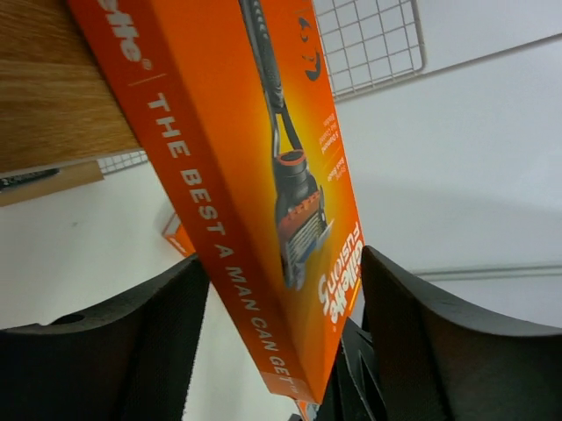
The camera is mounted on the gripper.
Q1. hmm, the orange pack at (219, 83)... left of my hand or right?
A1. left

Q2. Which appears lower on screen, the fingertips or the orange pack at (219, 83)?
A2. the fingertips

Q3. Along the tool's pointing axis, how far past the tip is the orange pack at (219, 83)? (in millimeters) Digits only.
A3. 7

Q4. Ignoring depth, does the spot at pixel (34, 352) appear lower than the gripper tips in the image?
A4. yes

